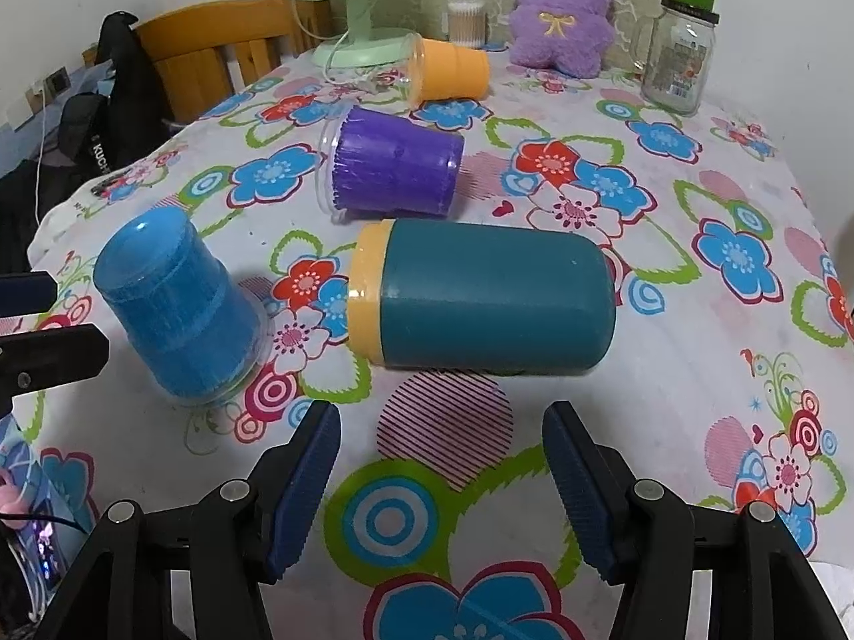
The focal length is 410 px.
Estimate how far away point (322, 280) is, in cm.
23.0
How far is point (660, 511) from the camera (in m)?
0.065
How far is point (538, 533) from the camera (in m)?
0.141
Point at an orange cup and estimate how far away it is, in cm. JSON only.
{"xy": [447, 69], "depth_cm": 34.1}
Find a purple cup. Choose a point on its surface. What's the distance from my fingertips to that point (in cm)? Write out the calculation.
Where the fingertips would meet: pixel (444, 418), depth ≈ 12.9 cm
Purple cup: pixel (394, 169), depth ≈ 22.2 cm
Ahead = object depth - fingertip depth = 22.2 - 12.9 = 9.3 cm
Right of the fingertips ≈ -2.8 cm
Down from the fingertips ≈ -11.3 cm
Distance = √(ahead² + right² + down²) = √(9.3² + (-2.8)² + (-11.3)²) = 14.9 cm
